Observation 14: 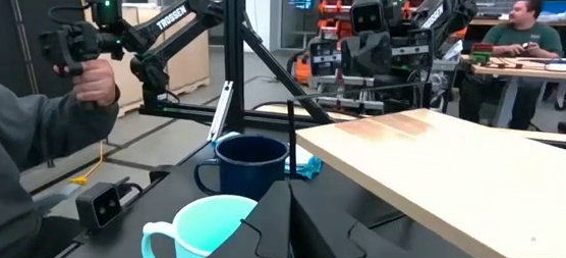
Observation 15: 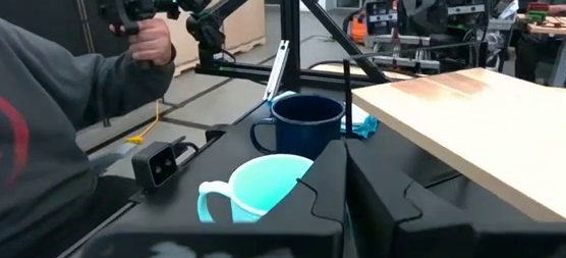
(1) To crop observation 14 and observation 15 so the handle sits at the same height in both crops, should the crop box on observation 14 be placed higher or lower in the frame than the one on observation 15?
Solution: Lower.
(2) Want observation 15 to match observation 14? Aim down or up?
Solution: Up.
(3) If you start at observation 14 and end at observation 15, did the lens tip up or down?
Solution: Down.
